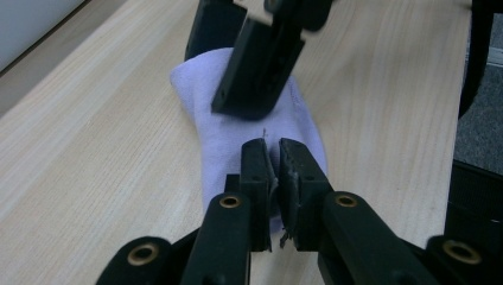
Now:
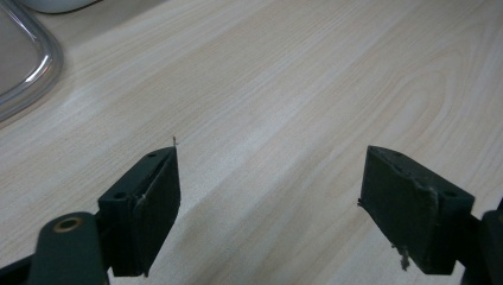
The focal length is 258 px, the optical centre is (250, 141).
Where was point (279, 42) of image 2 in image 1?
[88, 194]
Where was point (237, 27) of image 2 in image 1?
[30, 190]
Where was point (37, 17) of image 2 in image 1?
out of view
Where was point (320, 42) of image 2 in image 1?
[146, 172]
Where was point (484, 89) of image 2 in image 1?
[370, 173]
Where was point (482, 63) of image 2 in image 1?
[361, 128]
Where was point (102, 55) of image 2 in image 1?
out of view
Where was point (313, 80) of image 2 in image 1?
hidden
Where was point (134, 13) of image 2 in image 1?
out of view
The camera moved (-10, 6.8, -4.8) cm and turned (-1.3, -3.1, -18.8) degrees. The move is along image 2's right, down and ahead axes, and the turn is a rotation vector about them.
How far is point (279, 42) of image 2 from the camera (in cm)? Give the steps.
In image 1: (88, 194)
Lens distortion: small
Corrected for the turn = (88, 194) rotated by (1.3, 3.1, 18.8) degrees = (100, 136)
Disparity in x = 100 - 279 = -179 px
Pixels from centre = 100 - 250 = -150 px
Depth = (focal length · move right - pixels from centre · move ahead) / disparity = (258 · (-10) - (-150) · (-4.8)) / (-179) = (-2580 - 720) / (-179) = -3300 / (-179) = 18.4 cm
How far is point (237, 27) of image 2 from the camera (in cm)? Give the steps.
In image 1: (30, 190)
Lens distortion: small
Corrected for the turn = (30, 190) rotated by (1.3, 3.1, 18.8) degrees = (50, 114)
Disparity in x = 50 - 237 = -187 px
Pixels from centre = 50 - 250 = -200 px
Depth = (focal length · move right - pixels from centre · move ahead) / disparity = (258 · (-10) - (-200) · (-4.8)) / (-187) = (-2580 - 960) / (-187) = -3540 / (-187) = 18.9 cm
